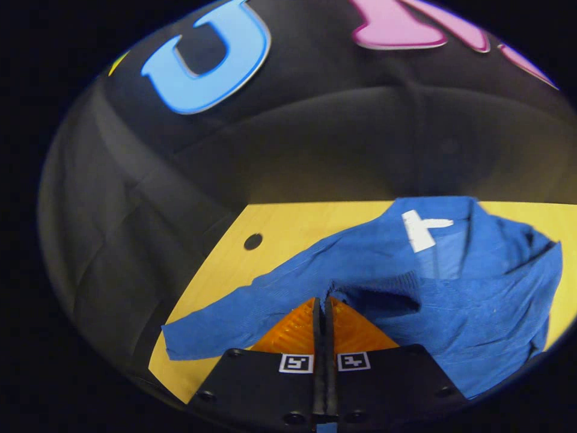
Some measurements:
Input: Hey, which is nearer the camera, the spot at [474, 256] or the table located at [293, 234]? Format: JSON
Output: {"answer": "spot at [474, 256]"}
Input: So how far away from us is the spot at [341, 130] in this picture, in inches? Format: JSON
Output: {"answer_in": 10.2}
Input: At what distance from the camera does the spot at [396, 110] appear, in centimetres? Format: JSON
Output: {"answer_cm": 19.0}
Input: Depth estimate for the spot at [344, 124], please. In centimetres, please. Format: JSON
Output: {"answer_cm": 24.6}
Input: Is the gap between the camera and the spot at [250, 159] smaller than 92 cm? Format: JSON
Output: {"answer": true}
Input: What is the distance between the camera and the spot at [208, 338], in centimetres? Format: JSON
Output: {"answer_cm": 26.7}
